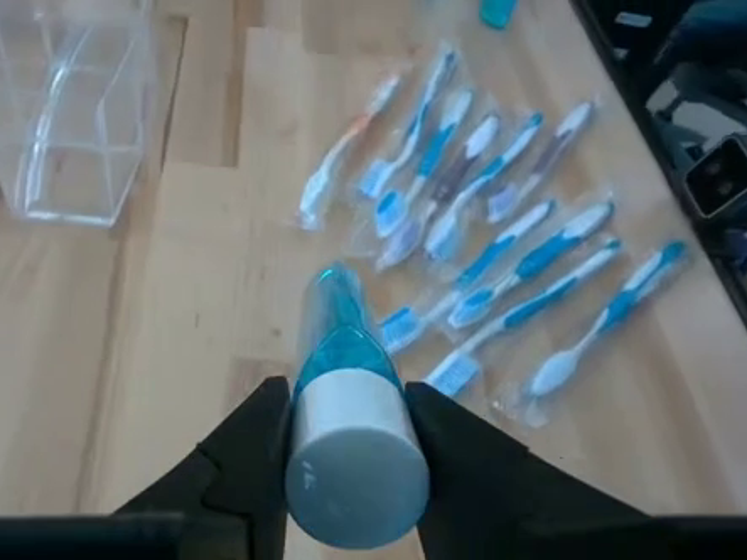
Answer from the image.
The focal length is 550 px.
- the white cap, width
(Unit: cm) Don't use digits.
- two centimetres
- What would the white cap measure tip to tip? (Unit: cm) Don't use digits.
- three centimetres
